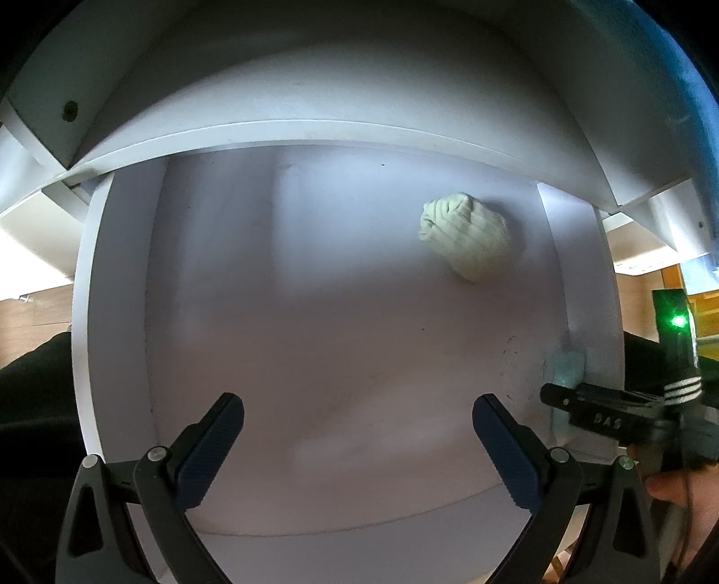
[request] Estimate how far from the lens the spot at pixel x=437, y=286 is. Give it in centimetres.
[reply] 22.4
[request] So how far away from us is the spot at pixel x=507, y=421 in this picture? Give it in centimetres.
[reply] 7.8
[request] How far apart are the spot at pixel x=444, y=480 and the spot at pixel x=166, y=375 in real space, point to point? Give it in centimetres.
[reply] 24.4
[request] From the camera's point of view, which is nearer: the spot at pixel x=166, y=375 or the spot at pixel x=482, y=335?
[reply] spot at pixel x=166, y=375
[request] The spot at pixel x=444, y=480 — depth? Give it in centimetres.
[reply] 20.1
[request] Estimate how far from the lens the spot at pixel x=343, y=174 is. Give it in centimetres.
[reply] 22.0
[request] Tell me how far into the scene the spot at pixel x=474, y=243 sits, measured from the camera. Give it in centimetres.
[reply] 20.8
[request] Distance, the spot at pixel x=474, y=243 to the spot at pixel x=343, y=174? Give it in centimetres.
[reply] 12.6
